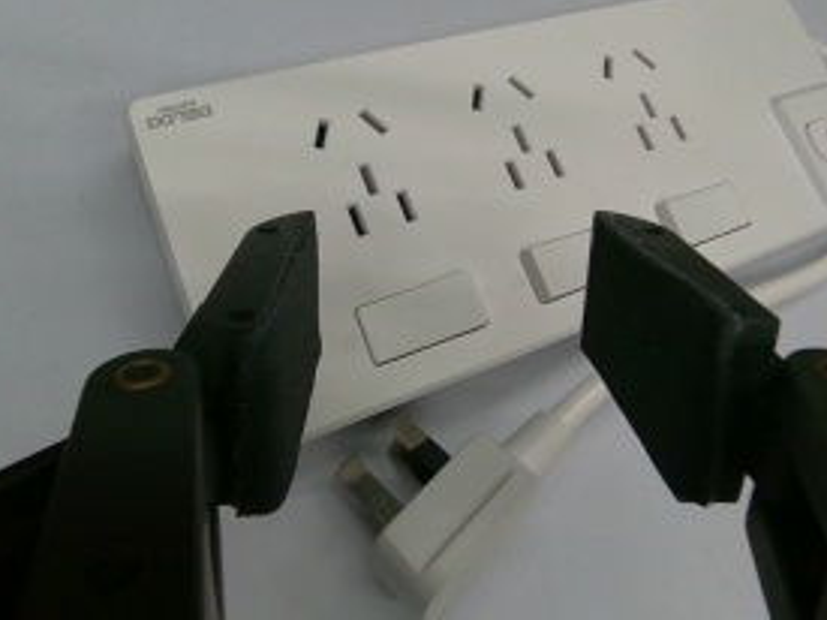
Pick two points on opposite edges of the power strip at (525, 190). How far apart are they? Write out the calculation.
Actual size ≈ 8.4 cm
Opposite edges: (475, 35), (572, 332)
Size in pixels = √((572 - 475)² + (332 - 35)²) = 312 px
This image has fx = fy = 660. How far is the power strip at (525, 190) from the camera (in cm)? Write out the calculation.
Depth = focal length × actual size / size in pixels = 660 × 8.4 / 312 = 17.8 cm
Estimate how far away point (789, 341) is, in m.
0.204
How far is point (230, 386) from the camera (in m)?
0.076
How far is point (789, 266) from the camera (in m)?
0.209
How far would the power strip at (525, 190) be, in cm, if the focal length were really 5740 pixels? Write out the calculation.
Depth = focal length × actual size / size in pixels = 5740 × 8.4 / 312 = 154.5 cm
